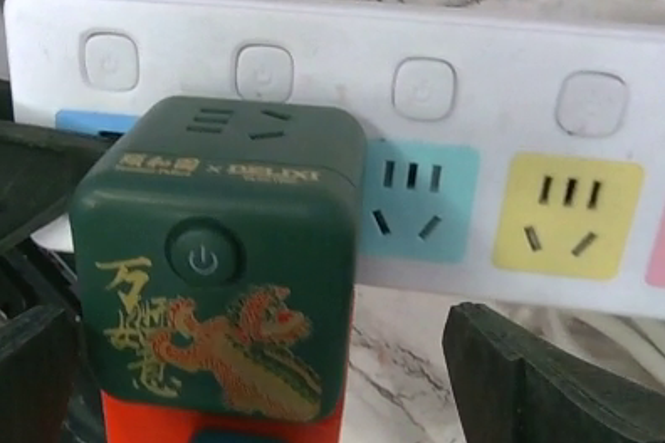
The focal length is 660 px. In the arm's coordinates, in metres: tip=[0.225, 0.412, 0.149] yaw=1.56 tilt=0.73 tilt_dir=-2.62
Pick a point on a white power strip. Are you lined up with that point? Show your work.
White power strip: pixel (608, 168)
Spot straight below the gripper: (259, 318)
Gap right in the picture ≈ 0.069 m
Gap up in the picture ≈ 0.030 m
Picture right, in the arm's axes = (cos(yaw), sin(yaw)) = (cos(1.56), sin(1.56)) = (0.011, 1.000)
Picture up, in the arm's axes = (-sin(yaw), cos(yaw)) = (-1.000, 0.011)
Move = gap right * picture right + gap up * picture up = 0.069 * (0.011, 1.000) + 0.030 * (-1.000, 0.011) = (-0.029, 0.069) m
New position = tip + move = (0.225, 0.412) + (-0.029, 0.069) = (0.196, 0.481) m
Distance to move = sqrt((-0.029)^2 + 0.069^2) = 0.075 m
Lined up (within 0.02 m)? 0.075 >= 0.02, so no
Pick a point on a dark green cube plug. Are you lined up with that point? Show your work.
Dark green cube plug: pixel (217, 220)
Spot straight below the gripper: (259, 318)
Gap right in the picture ≈ 0.003 m
Gap up in the picture ≈ 0.028 m
Picture right, in the arm's axes = (cos(yaw), sin(yaw)) = (cos(1.56), sin(1.56)) = (0.011, 1.000)
Picture up, in the arm's axes = (-sin(yaw), cos(yaw)) = (-1.000, 0.011)
Move = gap right * picture right + gap up * picture up = 0.003 * (0.011, 1.000) + 0.028 * (-1.000, 0.011) = (-0.028, 0.003) m
New position = tip + move = (0.225, 0.412) + (-0.028, 0.003) = (0.197, 0.415) m
Distance to move = sqrt((-0.028)^2 + 0.003^2) = 0.028 m
Lined up (within 0.02 m)? 0.028 >= 0.02, so no
